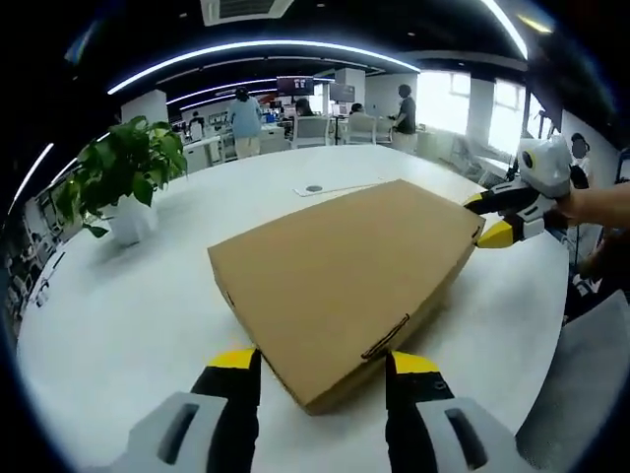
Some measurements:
[request] Find the depth of the spot at pixel (444, 105). Measure in metres. Format: JSON
[reply] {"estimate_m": 3.15}
[request] how far away is the spot at pixel (265, 426) from the camera in this shot
Measure in metres. Format: JSON
[reply] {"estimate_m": 0.13}
[request] In terms of distance to the camera, which is greater: the spot at pixel (379, 127) or the spot at pixel (231, 152)? Format: JSON
[reply] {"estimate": "spot at pixel (379, 127)"}
[request] How far does the spot at pixel (231, 152) sit from the spot at pixel (385, 127), in metres? Format: JSON
[reply] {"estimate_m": 2.55}
[request] Depth order question: does the spot at pixel (219, 164) come after the spot at pixel (279, 267) going away from the camera? Format: JSON
[reply] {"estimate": true}
